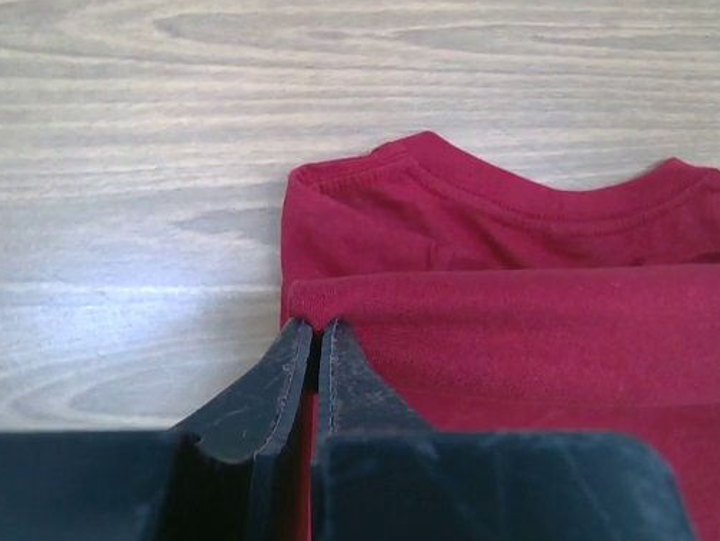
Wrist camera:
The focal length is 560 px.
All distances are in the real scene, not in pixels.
The distance separating pixel [713, 461] and pixel [704, 148] is roughly 16cm.
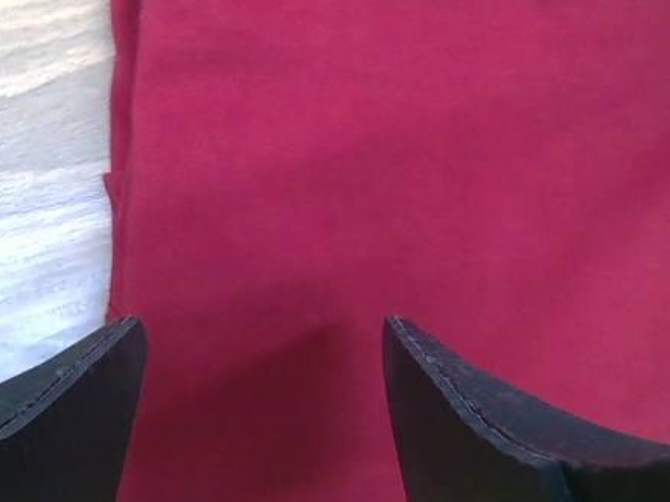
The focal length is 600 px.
The distance separating pixel [591, 177] and pixel [183, 136] is roughly 14cm.
